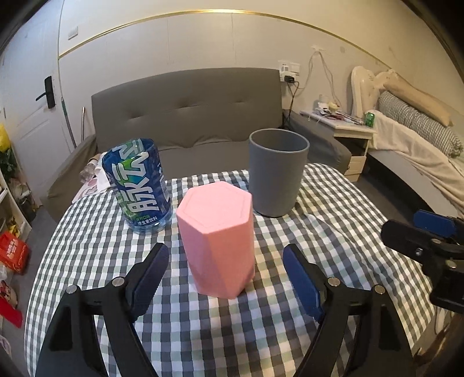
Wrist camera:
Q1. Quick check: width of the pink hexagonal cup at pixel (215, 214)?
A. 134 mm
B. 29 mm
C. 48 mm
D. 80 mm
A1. C

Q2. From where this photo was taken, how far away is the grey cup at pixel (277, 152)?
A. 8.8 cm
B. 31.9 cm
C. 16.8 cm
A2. C

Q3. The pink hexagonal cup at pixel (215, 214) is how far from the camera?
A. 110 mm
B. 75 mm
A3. A

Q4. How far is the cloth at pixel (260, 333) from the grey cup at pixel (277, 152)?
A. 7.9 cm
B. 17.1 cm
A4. B

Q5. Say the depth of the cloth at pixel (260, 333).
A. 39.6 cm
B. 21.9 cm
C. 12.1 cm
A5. C

